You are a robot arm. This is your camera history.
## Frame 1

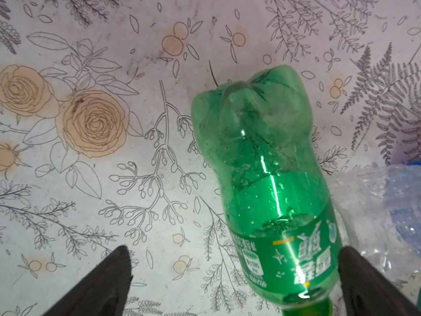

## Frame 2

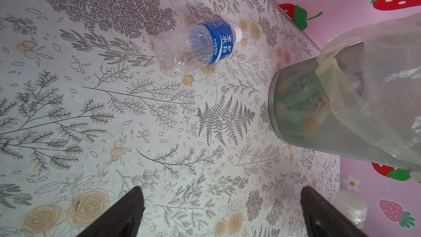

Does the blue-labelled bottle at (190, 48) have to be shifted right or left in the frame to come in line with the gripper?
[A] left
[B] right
[B]
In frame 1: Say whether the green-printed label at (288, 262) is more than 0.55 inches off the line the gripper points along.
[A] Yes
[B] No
[A]
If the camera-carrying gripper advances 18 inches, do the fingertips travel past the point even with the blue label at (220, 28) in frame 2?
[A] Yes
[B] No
[A]
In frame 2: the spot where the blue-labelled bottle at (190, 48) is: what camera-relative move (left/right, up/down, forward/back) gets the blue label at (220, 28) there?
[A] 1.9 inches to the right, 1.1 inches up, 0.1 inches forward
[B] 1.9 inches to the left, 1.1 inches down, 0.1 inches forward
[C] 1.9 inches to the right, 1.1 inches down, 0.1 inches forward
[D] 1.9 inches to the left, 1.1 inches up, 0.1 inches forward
[B]
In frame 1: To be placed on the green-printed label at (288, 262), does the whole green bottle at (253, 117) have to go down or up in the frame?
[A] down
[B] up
[A]
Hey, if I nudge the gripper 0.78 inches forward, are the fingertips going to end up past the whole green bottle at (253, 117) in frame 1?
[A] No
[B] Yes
[A]
